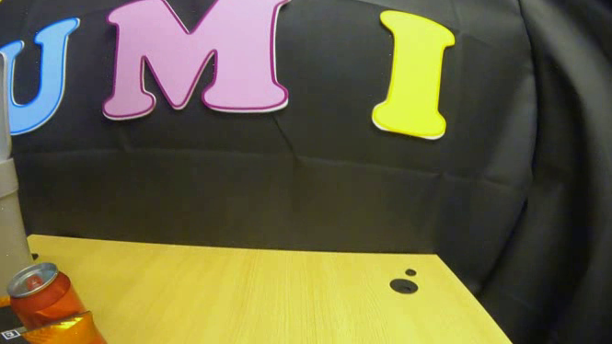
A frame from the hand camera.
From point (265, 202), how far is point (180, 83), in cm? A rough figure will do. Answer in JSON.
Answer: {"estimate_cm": 31}
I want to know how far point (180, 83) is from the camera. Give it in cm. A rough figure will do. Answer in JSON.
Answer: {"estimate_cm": 48}
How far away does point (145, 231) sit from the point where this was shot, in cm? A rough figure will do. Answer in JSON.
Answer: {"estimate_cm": 58}
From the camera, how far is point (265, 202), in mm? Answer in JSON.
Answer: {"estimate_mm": 582}
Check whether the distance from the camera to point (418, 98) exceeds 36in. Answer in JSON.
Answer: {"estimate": false}
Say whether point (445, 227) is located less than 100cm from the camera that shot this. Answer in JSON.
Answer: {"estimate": true}
